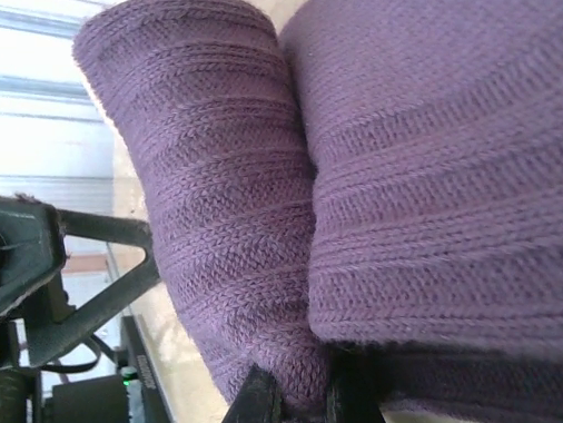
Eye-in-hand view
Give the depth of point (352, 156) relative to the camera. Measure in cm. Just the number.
8.1
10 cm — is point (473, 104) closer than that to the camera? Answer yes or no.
Yes
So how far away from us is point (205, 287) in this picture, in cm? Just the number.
9.1
